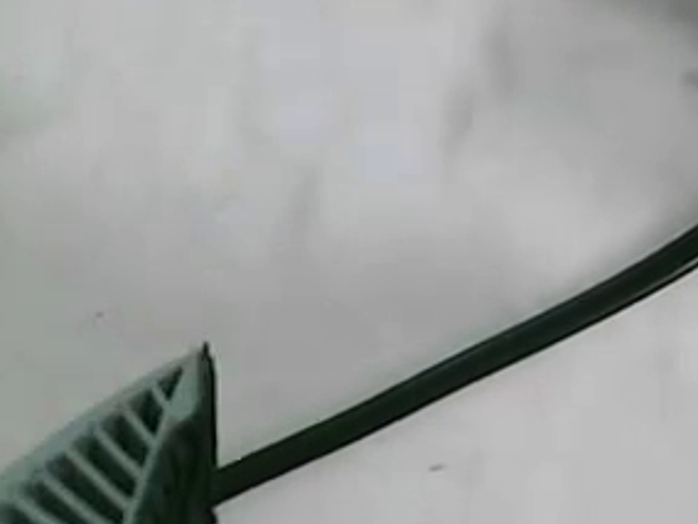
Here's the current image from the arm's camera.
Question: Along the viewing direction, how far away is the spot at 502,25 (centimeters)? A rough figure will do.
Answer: Somewhere near 17 cm.

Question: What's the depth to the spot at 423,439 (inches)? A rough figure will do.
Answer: It's 7 in away.

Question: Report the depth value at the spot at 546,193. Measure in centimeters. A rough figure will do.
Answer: Looks like 17 cm.

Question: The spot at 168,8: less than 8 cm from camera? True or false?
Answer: False.

